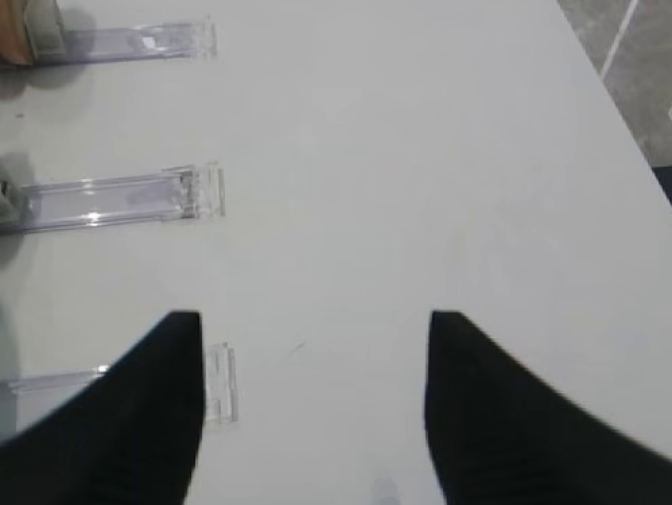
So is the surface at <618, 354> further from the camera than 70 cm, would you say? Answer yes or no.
no

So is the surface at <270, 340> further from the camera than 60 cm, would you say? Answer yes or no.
no

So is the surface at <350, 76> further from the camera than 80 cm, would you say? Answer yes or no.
no

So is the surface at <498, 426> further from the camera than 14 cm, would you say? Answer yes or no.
no

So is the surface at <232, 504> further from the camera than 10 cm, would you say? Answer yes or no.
yes

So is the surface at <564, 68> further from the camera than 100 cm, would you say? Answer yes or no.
no

